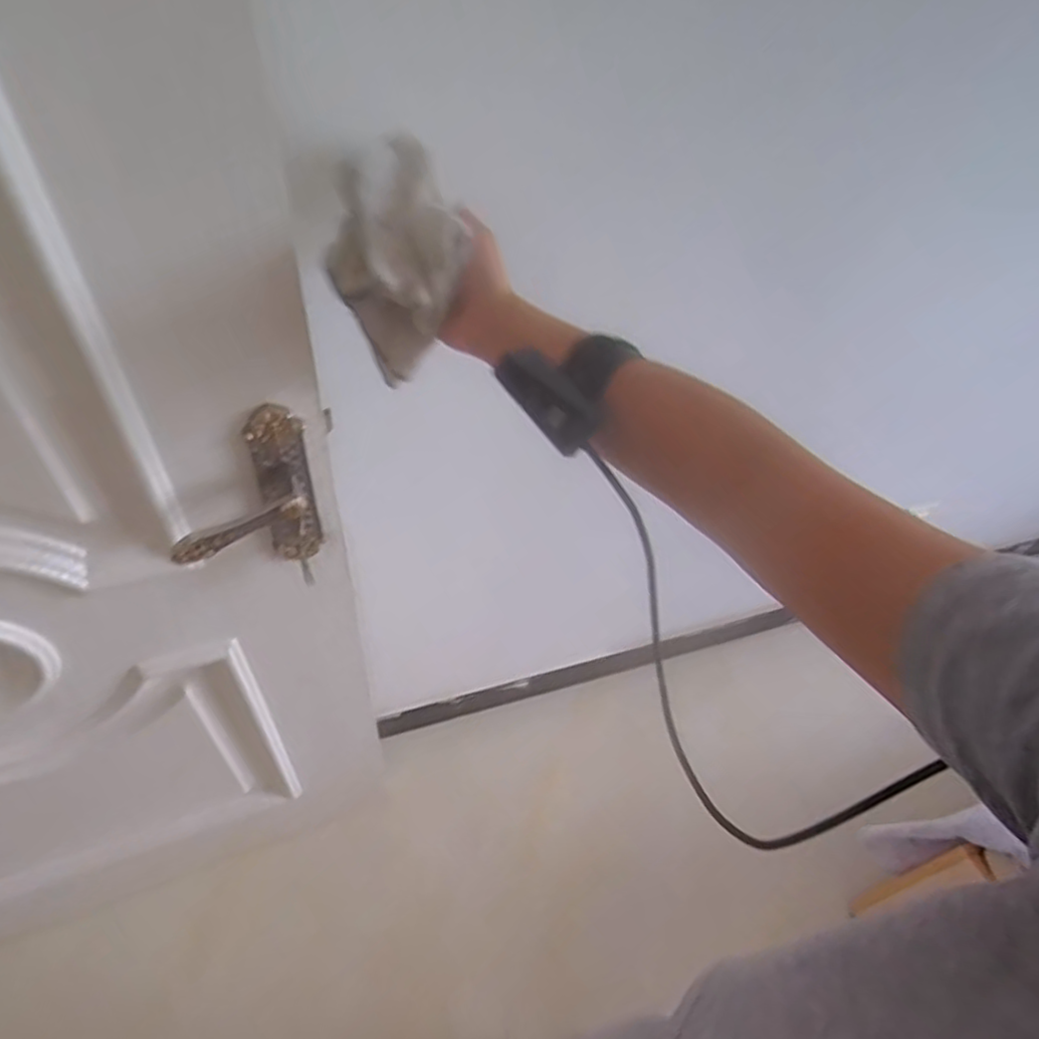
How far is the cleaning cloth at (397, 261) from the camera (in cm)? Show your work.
Opposite edges: (340, 164), (436, 343)
Actual size ≈ 15.8 cm
Size in pixels = √((436 - 340)² + (343 - 164)²) = 203 px
Focal length ≈ 690 px
Depth = focal length × actual size / size in pixels = 690 × 15.8 / 203 = 53.7 cm
